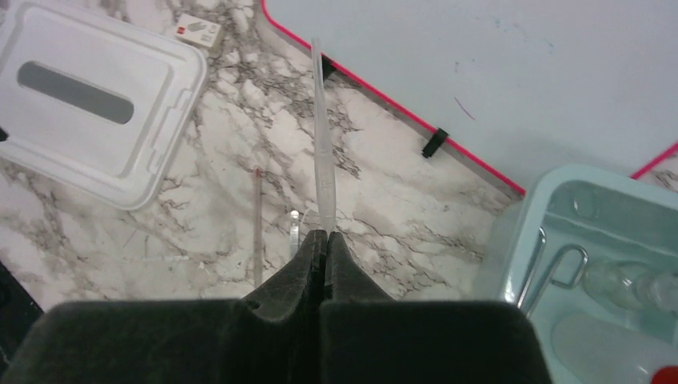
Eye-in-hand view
Tell which is farther away: the spot at (46, 134) or the spot at (516, 208). Format: JSON
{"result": "spot at (46, 134)"}
Guess how far the spot at (543, 137) is from the lens. [centimetres] Format: JSON
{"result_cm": 31.5}
How far into the scene is the spot at (111, 271), counting from the camera? [centimetres] Format: JSON
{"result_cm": 41.4}
How far away from the viewer does the spot at (442, 24) sit? [centimetres] Format: JSON
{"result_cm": 31.3}
What's the z-distance of the spot at (645, 39) from the camera? [centimetres] Format: JSON
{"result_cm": 24.8}
I'd like the distance from the camera to the spot at (362, 192). [centimetres] Format: JSON
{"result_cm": 39.8}
If I drew a straight line from the spot at (442, 24) to the spot at (645, 39), how long would it be? [centimetres] Format: JSON
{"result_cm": 15.0}
